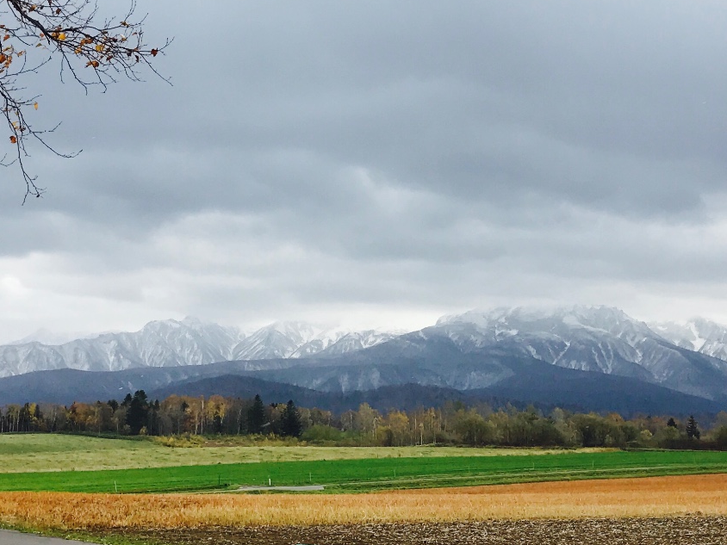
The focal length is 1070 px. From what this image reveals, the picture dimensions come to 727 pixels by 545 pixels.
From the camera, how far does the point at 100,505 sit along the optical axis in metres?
43.1

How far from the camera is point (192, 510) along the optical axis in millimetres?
42079

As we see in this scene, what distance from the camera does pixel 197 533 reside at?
1257 inches

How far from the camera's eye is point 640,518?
41.4 metres

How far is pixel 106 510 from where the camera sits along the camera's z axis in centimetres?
4060

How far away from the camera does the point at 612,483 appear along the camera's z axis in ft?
252

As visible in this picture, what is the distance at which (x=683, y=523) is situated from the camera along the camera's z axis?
3865 centimetres

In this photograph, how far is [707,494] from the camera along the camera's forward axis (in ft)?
206

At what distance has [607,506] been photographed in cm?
4868
